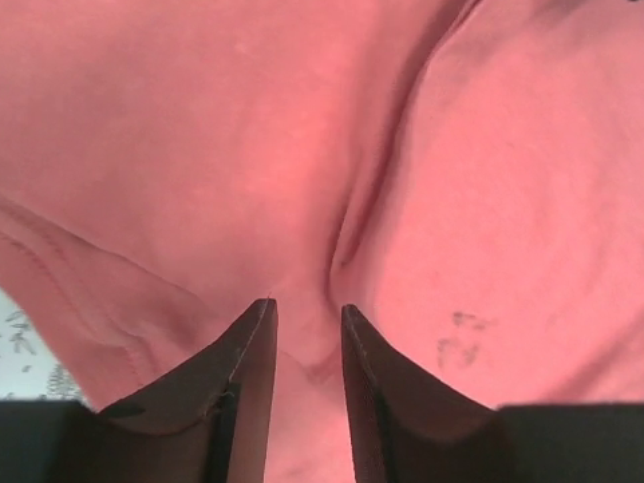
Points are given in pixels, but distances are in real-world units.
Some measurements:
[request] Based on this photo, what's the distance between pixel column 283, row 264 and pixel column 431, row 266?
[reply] Approximately 5.8 cm.
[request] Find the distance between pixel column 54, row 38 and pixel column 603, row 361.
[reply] Approximately 25.3 cm.
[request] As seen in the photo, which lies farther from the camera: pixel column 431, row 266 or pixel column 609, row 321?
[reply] Pixel column 609, row 321.
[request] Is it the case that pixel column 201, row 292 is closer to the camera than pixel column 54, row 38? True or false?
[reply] False.
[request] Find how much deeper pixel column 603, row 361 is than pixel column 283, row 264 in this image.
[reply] Approximately 5.7 cm.
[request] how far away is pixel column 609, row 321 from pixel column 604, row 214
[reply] Approximately 5.4 cm.
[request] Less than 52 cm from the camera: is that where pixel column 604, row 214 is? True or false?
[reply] True.
